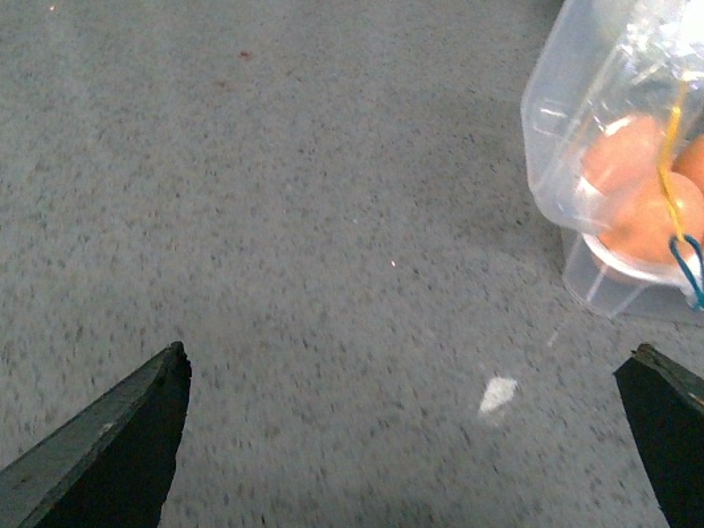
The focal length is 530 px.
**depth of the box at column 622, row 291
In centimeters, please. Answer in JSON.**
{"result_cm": 22.5}

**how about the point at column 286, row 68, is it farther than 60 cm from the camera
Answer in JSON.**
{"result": false}

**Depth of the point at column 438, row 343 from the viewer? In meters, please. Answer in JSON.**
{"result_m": 0.221}

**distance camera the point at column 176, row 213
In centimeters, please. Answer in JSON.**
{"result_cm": 26.5}

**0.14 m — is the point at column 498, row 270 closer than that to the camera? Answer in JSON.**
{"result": false}

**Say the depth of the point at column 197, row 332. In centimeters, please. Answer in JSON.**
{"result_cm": 21.7}

